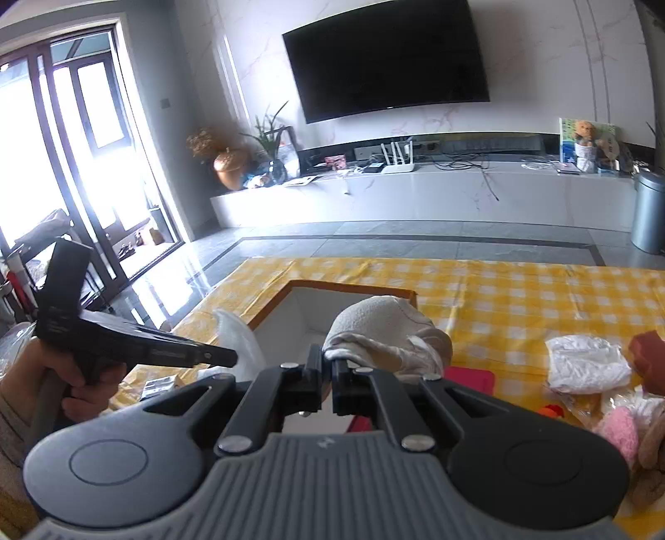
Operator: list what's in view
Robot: A black gripper, a hand holding a black device, an off-white fabric item, an open box, a yellow checked cloth, white wrapped items, a wall-mounted TV, a router, plants and a bin.
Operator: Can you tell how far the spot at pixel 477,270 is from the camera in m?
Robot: Roughly 0.59m
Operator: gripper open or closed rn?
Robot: Closed or nearly closed.
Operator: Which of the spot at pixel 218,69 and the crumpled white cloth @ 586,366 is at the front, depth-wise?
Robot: The crumpled white cloth @ 586,366
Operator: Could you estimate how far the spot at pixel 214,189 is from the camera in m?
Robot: Roughly 2.56m
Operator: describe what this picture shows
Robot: A black gripper reaches over a table with a yellow checked cloth, near an off-white fabric item and an open box, in a bright living room with a TV on the wall.
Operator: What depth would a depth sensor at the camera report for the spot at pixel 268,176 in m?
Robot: Roughly 2.22m
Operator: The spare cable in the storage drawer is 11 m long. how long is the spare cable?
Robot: The spare cable is 11 m long.
